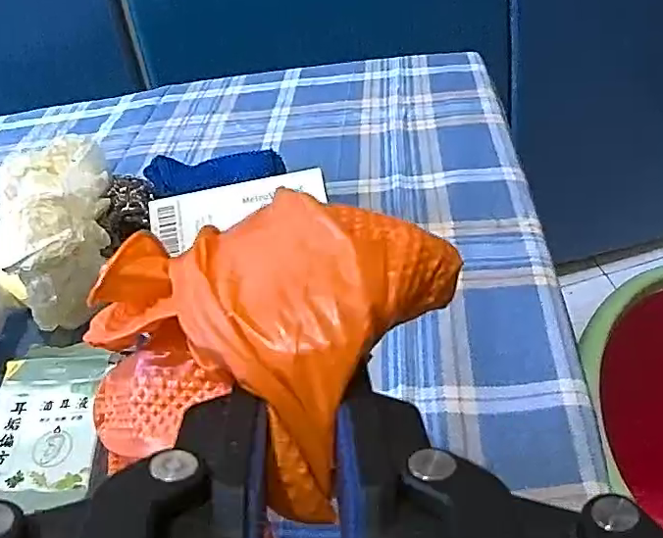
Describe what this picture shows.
A black gripper holds a crumpled, shiny orange rubbery item with a bumpy texture, with a white box, a ruffled cream-white item, a blue cloth-like item and a pale green packet nearby.

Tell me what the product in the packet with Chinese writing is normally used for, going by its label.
Ear drops for treating earwax

Can you tell how far the spot at <558, 122> is from the camera?
31.9 inches.

which is nearer, the spot at <591, 426> or the spot at <600, 205>
The spot at <591, 426>.

Need the farther of the blue cloth at <215, 171> and the orange plastic bag at <293, 293> from the camera.
The blue cloth.

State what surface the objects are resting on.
They are on a table covered with a blue and white plaid cloth.

